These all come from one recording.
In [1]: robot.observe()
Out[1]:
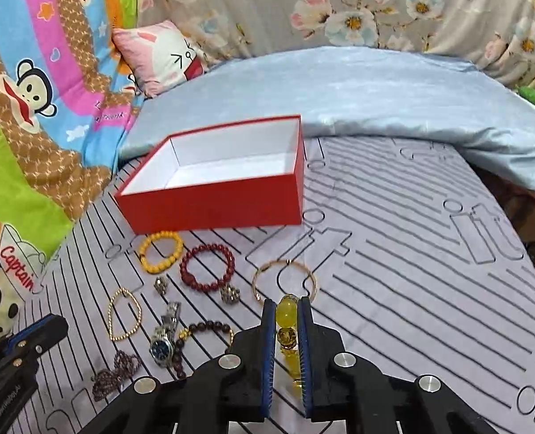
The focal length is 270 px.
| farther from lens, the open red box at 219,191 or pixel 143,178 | pixel 143,178 |
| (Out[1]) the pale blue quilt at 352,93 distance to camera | 0.56m |
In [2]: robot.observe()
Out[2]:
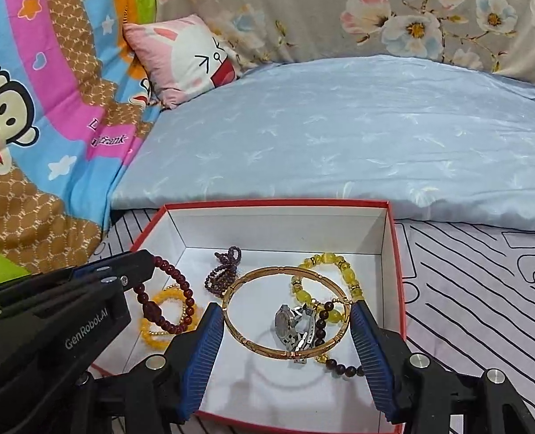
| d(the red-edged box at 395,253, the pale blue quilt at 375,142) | 0.24m |
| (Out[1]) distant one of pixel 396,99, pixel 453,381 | pixel 396,99 |
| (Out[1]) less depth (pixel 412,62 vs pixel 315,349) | pixel 315,349 |
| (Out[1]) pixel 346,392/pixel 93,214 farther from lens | pixel 93,214 |
